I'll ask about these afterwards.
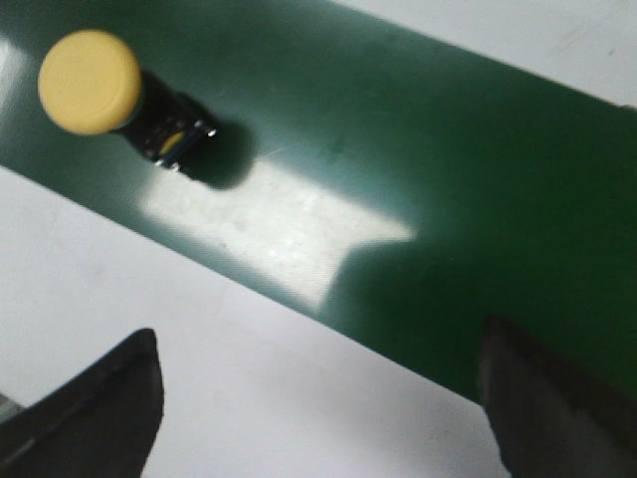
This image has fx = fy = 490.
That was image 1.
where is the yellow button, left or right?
Left.
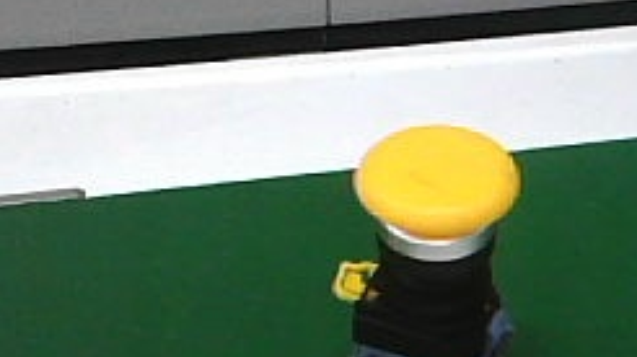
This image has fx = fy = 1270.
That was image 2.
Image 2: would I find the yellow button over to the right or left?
Right.
